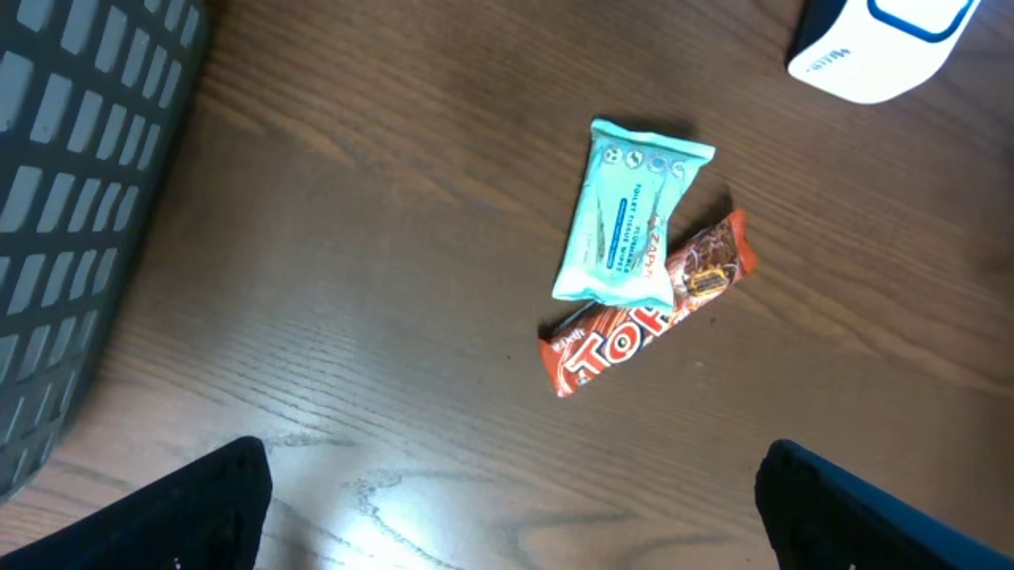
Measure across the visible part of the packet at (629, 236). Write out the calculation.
Actual span ~ 12.4 cm
Edge pixels: (613, 305), (654, 134)
Span in pixels = sqrt((654 - 613)**2 + (305 - 134)**2) = 176 px
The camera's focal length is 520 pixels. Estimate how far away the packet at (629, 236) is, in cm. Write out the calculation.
Depth = focal length * actual span / span in pixels = 520 * 12.4 / 176 = 36.6 cm
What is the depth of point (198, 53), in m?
0.32
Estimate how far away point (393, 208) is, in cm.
35.6
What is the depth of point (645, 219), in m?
0.35
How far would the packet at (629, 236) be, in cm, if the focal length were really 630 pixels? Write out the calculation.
Depth = focal length * actual span / span in pixels = 630 * 12.4 / 176 = 44.4 cm
